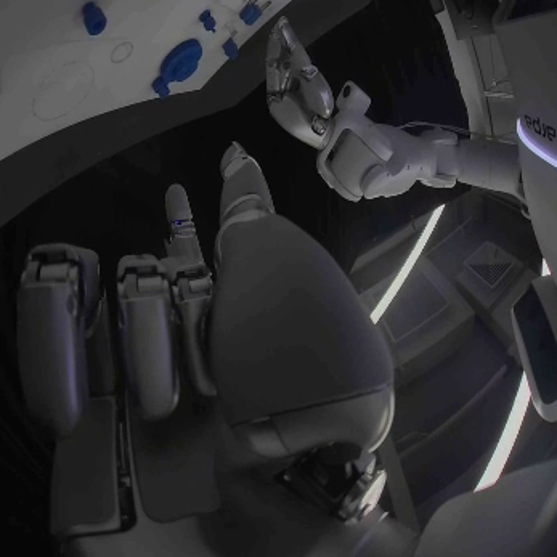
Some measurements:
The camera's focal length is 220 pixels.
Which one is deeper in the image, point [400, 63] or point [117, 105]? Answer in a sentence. Of point [117, 105] and point [400, 63], the more distant from the viewpoint is point [400, 63].
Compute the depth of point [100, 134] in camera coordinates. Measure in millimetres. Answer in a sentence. The distance between the lens and point [100, 134] is 202 millimeters.
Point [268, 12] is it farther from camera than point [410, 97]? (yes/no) No.
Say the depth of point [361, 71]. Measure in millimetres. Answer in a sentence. The camera sees point [361, 71] at a depth of 1013 millimeters.
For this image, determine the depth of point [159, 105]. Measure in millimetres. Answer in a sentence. Relative to the camera, point [159, 105] sits at a depth of 279 millimeters.
